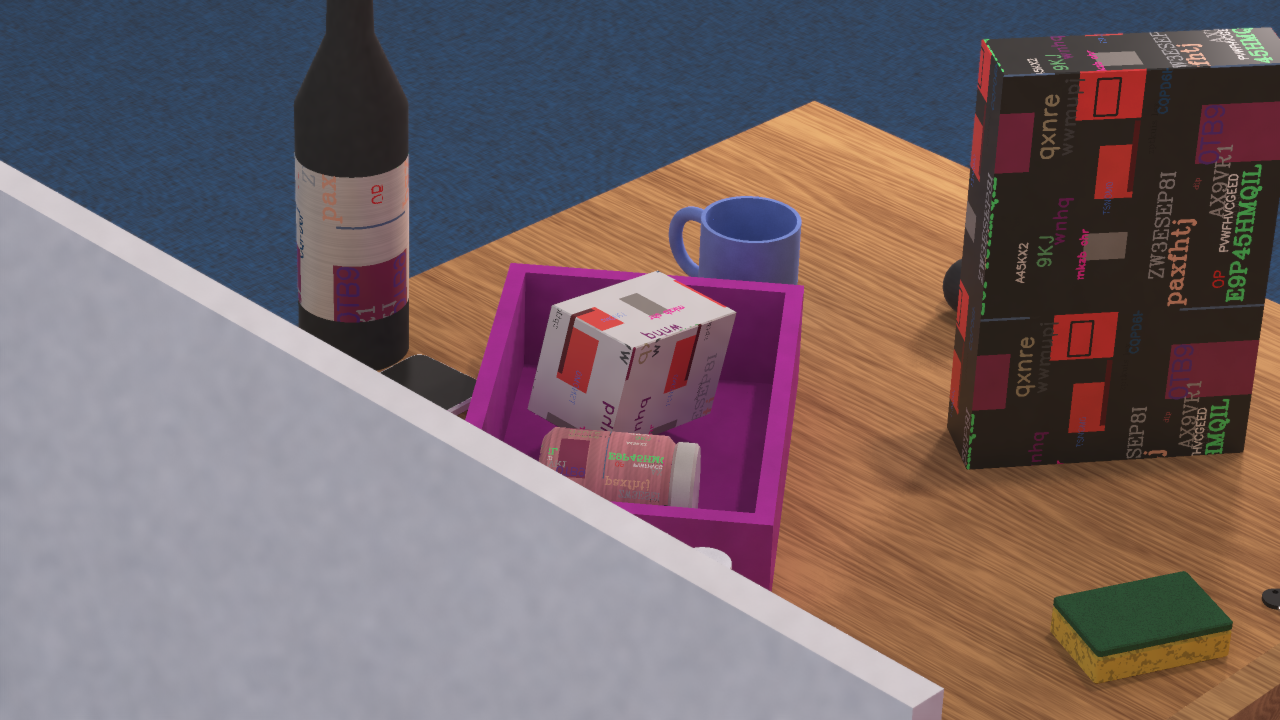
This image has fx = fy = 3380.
Camera-to-box seen at (632, 357) range? Measure in m.
Answer:
approximately 2.11 m
camera to pixel (1277, 263) distance pls
Measure in m.
Answer:
approximately 4.25 m
What is the depth value of the sponge seen at (1140, 627)? Measure in m.
Answer:
approximately 2.03 m
how far between the sponge seen at (1140, 627) and the box seen at (632, 357)
Measure in m.
Answer:
approximately 0.36 m
how much further is pixel (23, 343) than pixel (655, 639) from the cam
Measure in m.
Answer:
approximately 0.30 m
Which one is more in the foreground, pixel (122, 216) or pixel (769, 230)?
Answer:
pixel (769, 230)
So how far away from us is pixel (843, 173) in this picture? Measure in m.
Answer:
approximately 2.59 m
How far off is pixel (317, 327) from whoever took this picture? Measure in m.
Answer:
approximately 2.30 m
